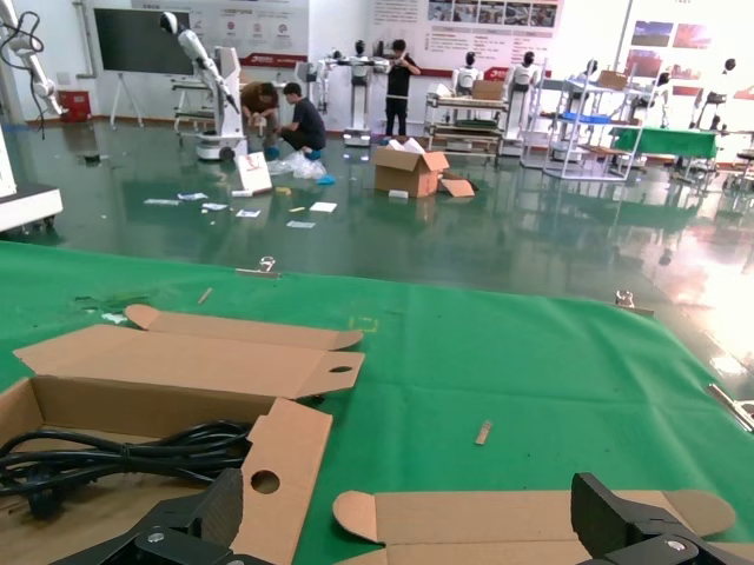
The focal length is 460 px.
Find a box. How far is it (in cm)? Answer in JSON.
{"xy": [407, 171], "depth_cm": 407.6}
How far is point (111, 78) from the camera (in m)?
5.60
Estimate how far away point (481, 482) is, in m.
0.39
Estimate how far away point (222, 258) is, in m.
2.75
